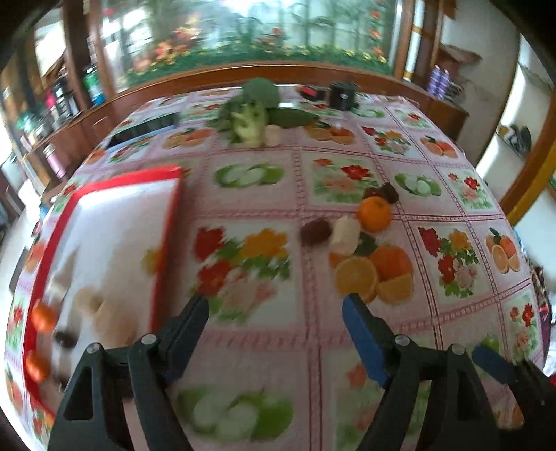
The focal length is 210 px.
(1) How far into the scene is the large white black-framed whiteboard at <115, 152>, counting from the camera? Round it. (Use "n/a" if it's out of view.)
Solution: n/a
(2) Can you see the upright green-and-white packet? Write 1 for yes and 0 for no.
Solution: 0
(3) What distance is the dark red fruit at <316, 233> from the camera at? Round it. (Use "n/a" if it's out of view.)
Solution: 18 centimetres
